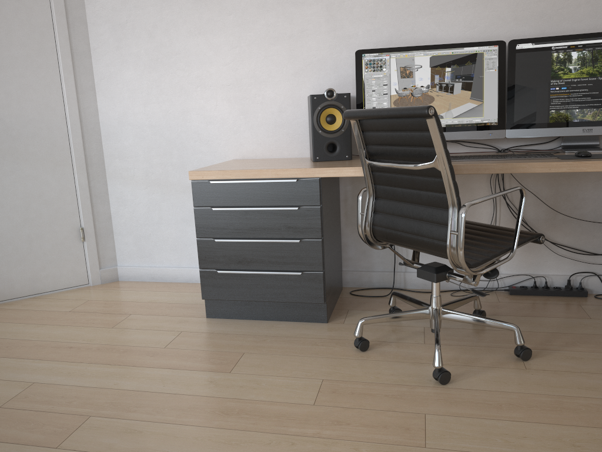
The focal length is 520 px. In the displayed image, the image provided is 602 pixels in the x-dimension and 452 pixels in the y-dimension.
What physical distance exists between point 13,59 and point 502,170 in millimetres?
2605

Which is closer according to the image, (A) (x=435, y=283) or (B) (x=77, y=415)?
(B) (x=77, y=415)

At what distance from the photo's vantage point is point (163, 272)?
3.26 m

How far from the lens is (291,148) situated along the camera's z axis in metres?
2.92

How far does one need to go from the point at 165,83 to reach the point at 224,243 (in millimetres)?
1124

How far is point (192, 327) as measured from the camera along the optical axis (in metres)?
2.53

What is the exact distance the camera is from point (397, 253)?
2.29 m

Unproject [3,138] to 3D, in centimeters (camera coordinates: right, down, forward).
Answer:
(-165, -48, 289)

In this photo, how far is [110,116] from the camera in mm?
3126

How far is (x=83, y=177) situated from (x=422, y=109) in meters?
2.23

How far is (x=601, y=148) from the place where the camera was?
2575 mm

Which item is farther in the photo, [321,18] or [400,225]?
[321,18]

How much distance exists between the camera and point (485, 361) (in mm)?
2055

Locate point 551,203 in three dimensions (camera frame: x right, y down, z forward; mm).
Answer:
(1290, -113, 2683)

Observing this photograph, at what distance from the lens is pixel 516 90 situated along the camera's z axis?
249 centimetres

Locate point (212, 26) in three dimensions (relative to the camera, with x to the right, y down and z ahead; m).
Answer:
(-0.49, -1.10, 2.87)

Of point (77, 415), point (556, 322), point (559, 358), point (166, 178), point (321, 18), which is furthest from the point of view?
point (166, 178)

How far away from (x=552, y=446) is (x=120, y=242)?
2.63 meters

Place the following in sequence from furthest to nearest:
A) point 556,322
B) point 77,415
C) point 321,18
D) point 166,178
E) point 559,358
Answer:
point 166,178
point 321,18
point 556,322
point 559,358
point 77,415

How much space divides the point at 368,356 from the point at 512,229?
0.79 meters

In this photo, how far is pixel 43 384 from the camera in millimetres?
2043

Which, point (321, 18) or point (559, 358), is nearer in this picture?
point (559, 358)

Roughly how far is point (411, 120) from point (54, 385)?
168 centimetres
